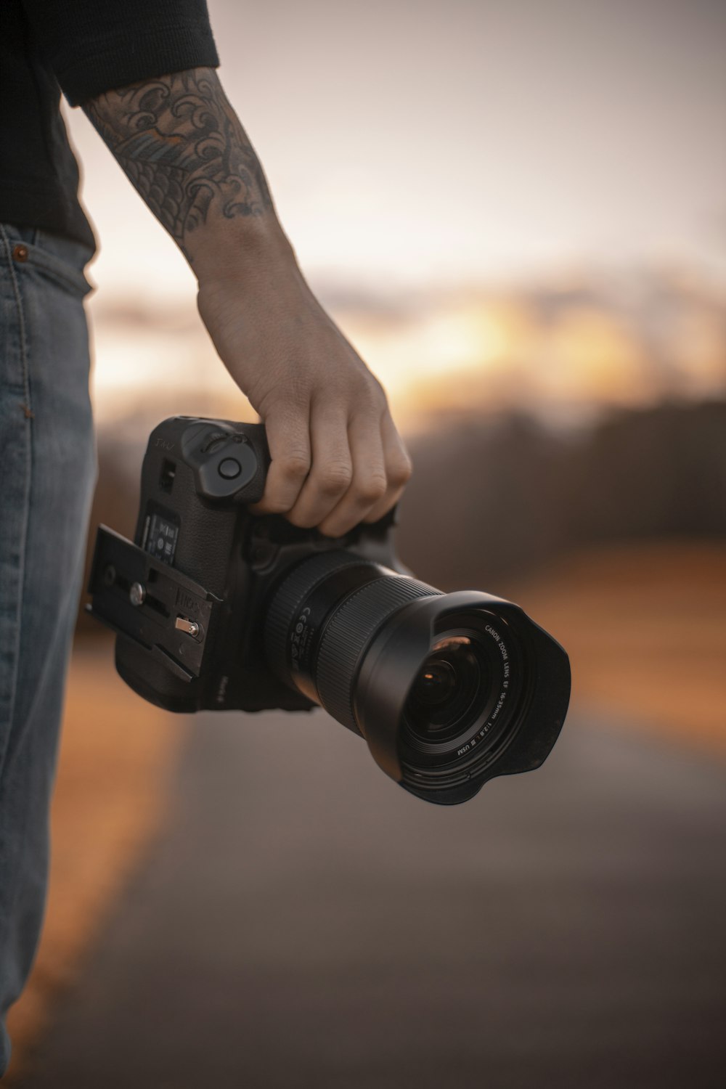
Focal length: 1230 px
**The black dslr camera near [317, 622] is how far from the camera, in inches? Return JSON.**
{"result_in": 20.4}

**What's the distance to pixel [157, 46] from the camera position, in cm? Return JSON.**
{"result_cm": 44.1}

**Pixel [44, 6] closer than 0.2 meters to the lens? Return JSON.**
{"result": false}

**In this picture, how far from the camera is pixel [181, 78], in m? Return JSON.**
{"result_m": 0.450}

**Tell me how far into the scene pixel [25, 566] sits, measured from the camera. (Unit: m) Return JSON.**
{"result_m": 0.443}

